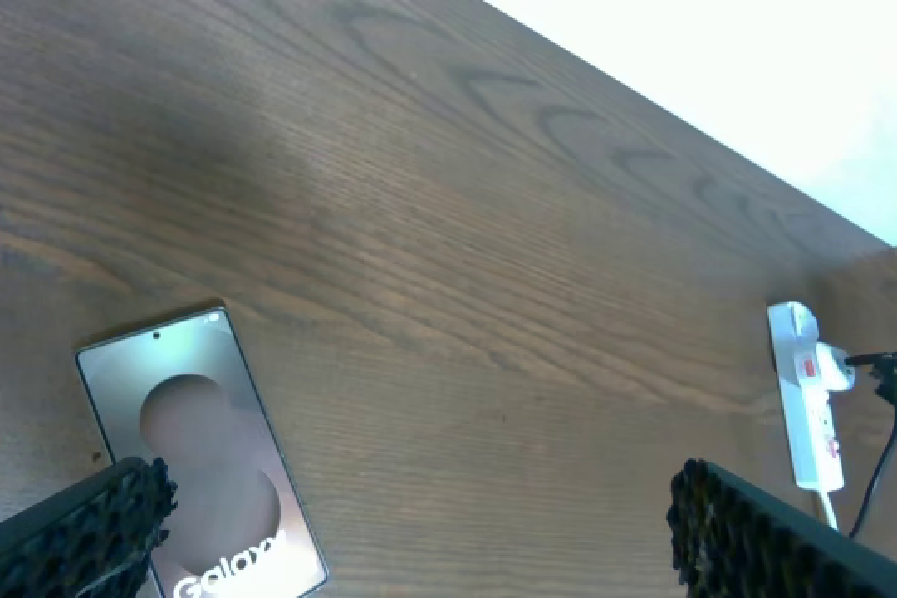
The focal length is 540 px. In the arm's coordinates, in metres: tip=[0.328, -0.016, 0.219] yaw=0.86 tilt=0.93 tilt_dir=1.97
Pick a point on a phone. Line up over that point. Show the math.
Phone: pixel (175, 399)
Where the gripper would land: (190, 489)
Offset right in the picture ~ -0.015 m
Offset up in the picture ~ 0.044 m
Picture right, in the arm's axes = (cos(yaw), sin(yaw)) = (cos(0.86), sin(0.86)) = (0.652, 0.758)
Picture up, in the arm's axes = (-sin(yaw), cos(yaw)) = (-0.758, 0.652)
Move = offset right * picture right + offset up * picture up = -0.015 * (0.652, 0.758) + 0.044 * (-0.758, 0.652) = (-0.043, 0.017) m
Goal = tip + move = (0.328, -0.016) + (-0.043, 0.017) = (0.285, 0.001) m
Length of the move = sqrt((-0.043)**2 + 0.017**2) = 0.046 m
Lined up already (within 0.02 m)? 0.046 >= 0.02, so no
